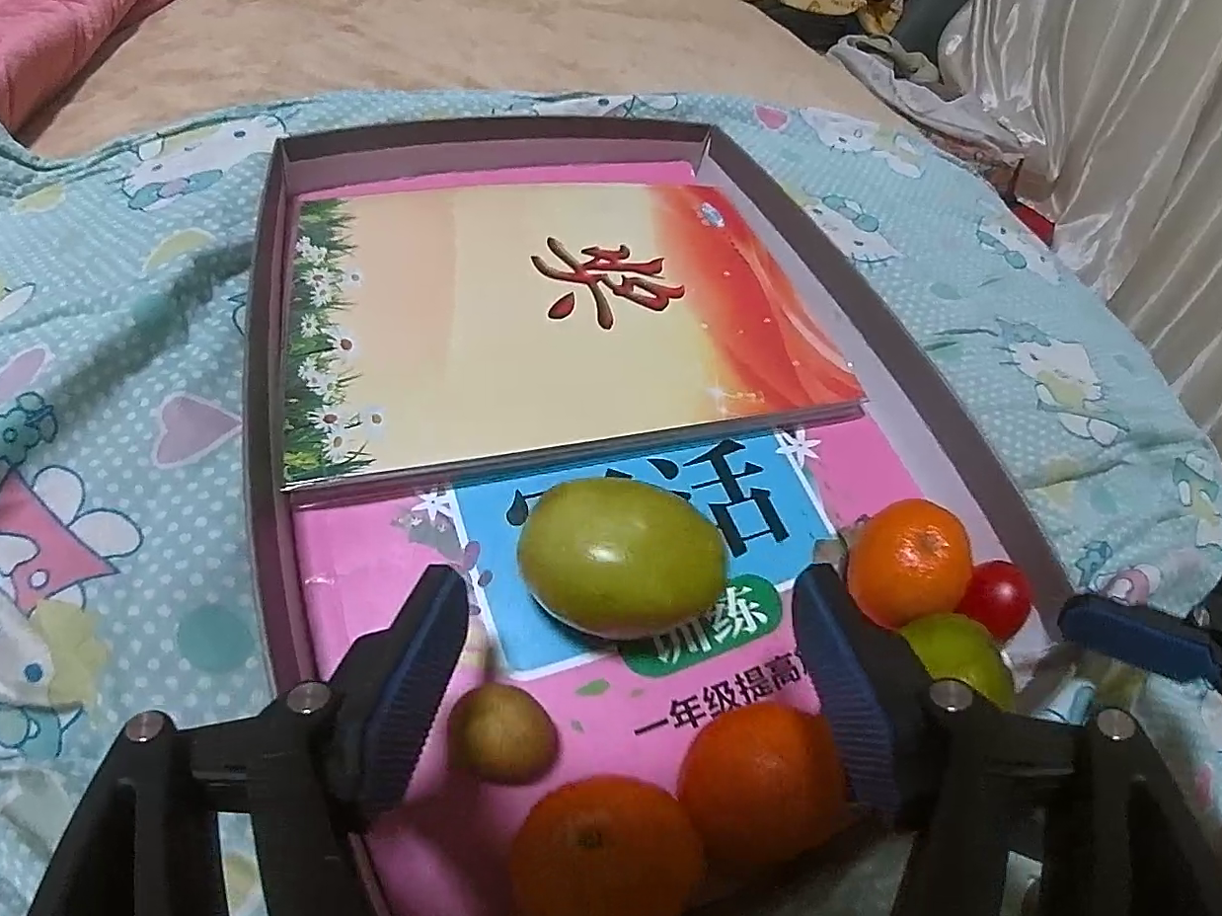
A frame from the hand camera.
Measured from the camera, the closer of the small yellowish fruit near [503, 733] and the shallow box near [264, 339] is the small yellowish fruit.
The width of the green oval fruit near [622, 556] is 5 centimeters.
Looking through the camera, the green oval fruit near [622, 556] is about 13 centimeters away.
